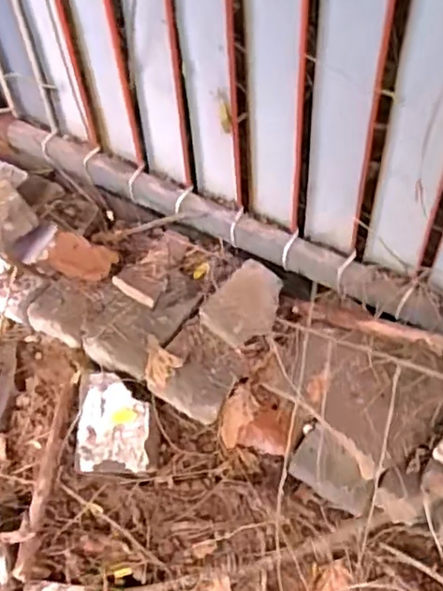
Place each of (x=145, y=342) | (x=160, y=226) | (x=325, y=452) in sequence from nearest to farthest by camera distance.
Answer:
(x=325, y=452) → (x=145, y=342) → (x=160, y=226)

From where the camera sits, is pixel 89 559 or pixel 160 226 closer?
pixel 89 559

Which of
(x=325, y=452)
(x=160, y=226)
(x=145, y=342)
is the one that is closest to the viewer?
(x=325, y=452)

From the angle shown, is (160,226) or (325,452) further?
(160,226)

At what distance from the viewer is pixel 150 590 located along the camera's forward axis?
883 millimetres

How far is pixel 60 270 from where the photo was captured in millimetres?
1041

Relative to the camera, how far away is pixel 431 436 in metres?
0.826

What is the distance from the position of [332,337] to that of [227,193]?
296 millimetres

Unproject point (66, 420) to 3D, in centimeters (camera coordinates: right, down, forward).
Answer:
(-24.3, 19.5, 98.5)

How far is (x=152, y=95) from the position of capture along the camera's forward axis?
98.9 centimetres

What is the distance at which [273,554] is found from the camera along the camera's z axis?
0.872 metres

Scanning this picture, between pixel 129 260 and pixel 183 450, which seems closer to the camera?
pixel 183 450

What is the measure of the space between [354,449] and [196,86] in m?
0.542

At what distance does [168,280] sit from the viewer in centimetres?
98.0

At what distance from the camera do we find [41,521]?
0.912 meters

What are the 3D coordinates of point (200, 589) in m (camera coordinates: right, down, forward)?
(-0.029, 0.415, 0.876)

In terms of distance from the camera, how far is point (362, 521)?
83.9cm

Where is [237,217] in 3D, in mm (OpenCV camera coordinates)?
(25, -123, 989)

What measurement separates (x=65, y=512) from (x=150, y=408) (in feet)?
0.672

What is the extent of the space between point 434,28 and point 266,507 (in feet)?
2.140

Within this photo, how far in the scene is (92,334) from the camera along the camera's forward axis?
97.4 cm

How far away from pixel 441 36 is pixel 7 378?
0.824 m

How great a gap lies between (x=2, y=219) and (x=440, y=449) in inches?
26.31
